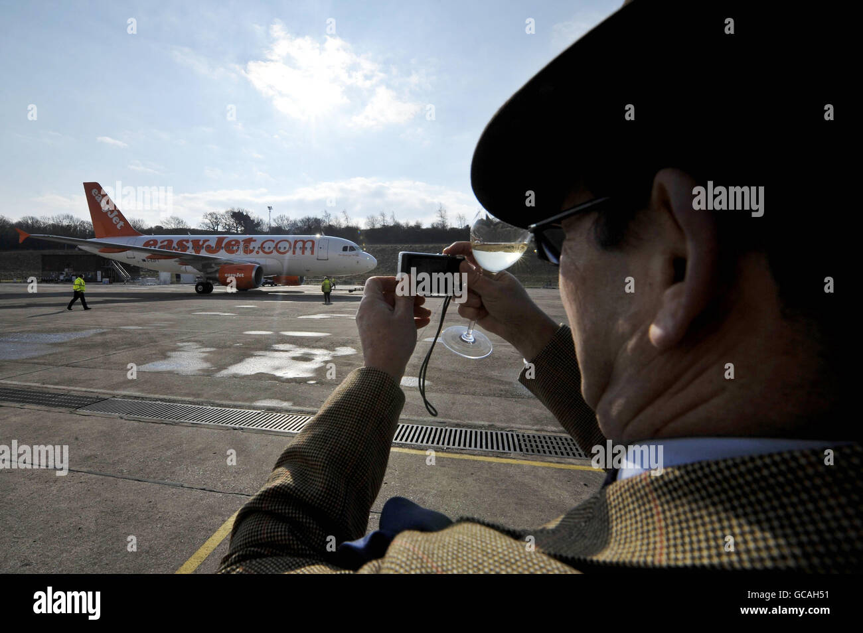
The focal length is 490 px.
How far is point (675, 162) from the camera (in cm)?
37.2
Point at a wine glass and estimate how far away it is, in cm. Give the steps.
Position in the image: (492, 261)
Endpoints: (463, 355), (502, 222)
Span in the image = √((502 − 463)² + (355 − 222)²) = 139 px
Physical span ≈ 20.6 cm
Depth = focal length × physical span ÷ span in the image = 490 × 20.6 ÷ 139 = 72.6 cm
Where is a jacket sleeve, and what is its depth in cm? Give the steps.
Position in the image: (321, 481)
Endpoints: (257, 571), (392, 377)
Span in the image = √((392 − 257)² + (571 − 377)²) = 236 px
Physical span ≈ 22.9 cm
Depth = focal length × physical span ÷ span in the image = 490 × 22.9 ÷ 236 = 47.5 cm
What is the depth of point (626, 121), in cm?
39.7
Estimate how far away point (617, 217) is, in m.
0.404
